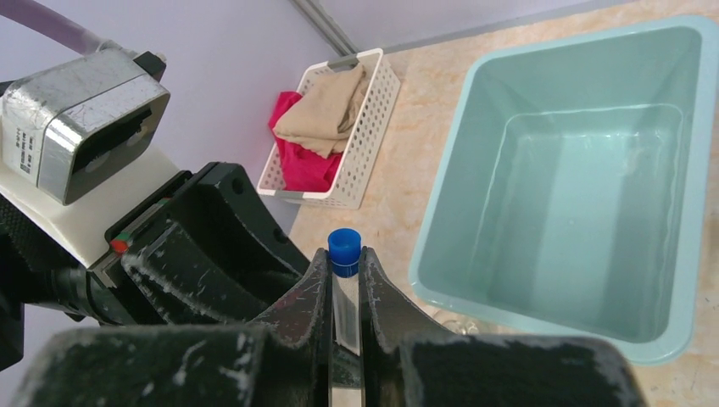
Estimate the distance from the camera to the point at (199, 292). I need it in millimeters. No need to be exact. Answer: 143 millimetres.
What depth does the camera see the point at (265, 52) at, in millimeters? No need to be exact. Answer: 711 millimetres.
Which is nearer to us in this shot, the point at (651, 145) or the point at (308, 152)? Answer: The point at (651, 145).
the depth at the point at (438, 383), in millimeters? No need to be exact. Answer: 31 millimetres.
What depth would a depth sensor at the camera report for the point at (468, 294), in millimeters? No need to be exact. Answer: 428 millimetres.
distance from camera to the point at (553, 126), in millimeters? No need to be exact. Answer: 467 millimetres.
